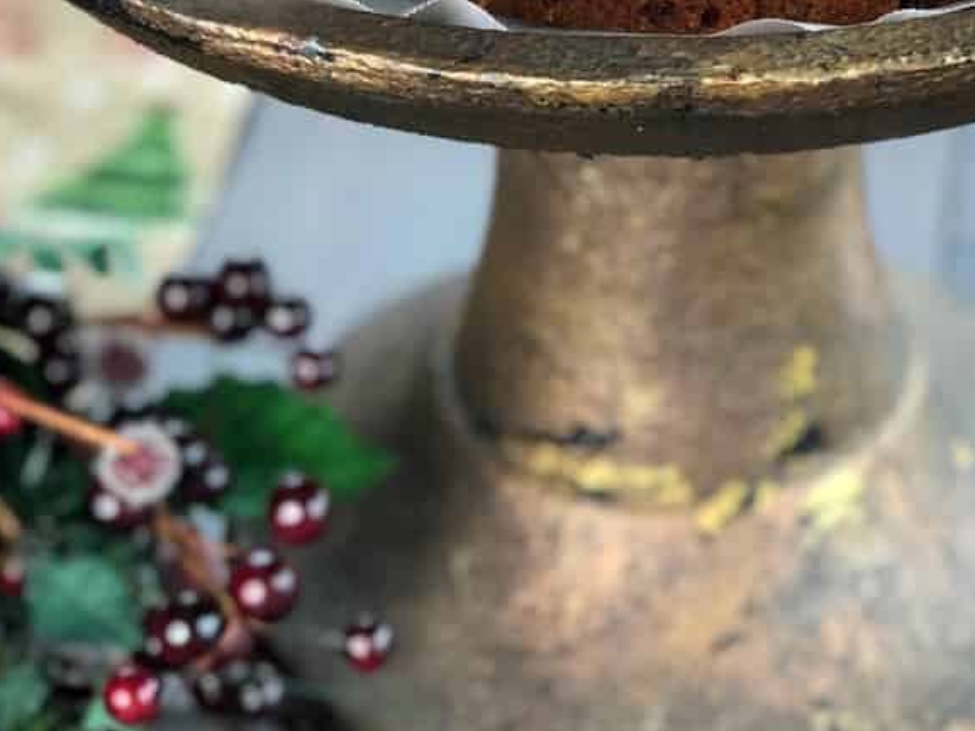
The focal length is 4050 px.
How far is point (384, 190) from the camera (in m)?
0.94
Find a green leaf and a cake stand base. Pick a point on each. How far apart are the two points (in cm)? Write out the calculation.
Green leaf: at (278, 441), depth: about 80.2 cm
Cake stand base: at (726, 602), depth: about 80.0 cm
Difference across the image: about 9.4 cm
Depth difference = 80.2 - 80.0 = 0.2 cm
Total distance = sqrt(difference across the image^2 + depth difference^2) = sqrt(9.4^2 + 0.2^2) = 9.4 cm
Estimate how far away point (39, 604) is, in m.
0.78
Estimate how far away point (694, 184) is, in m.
0.78
